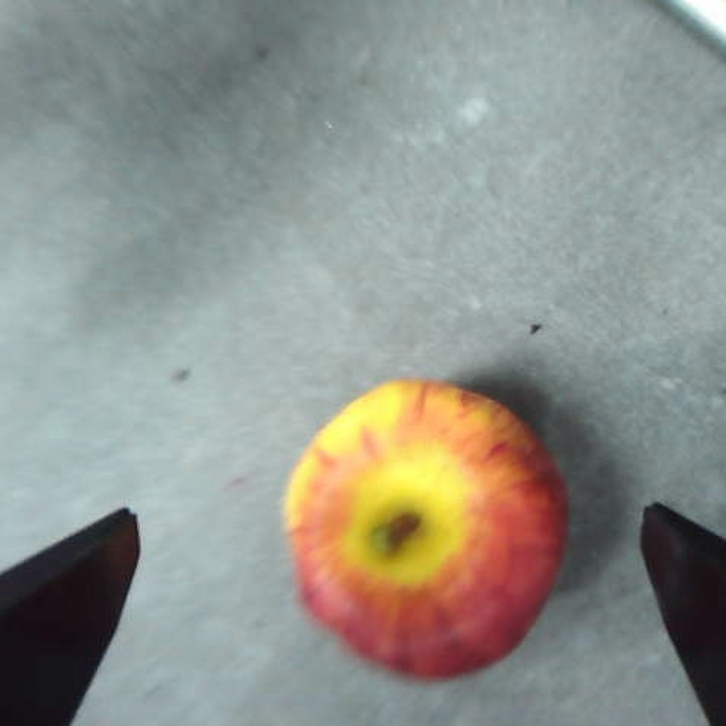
left/right shift for the apple at 423,527: Right 0.7 cm
the apple at 423,527 forward distance from tips along the tool axis: 2.7 cm
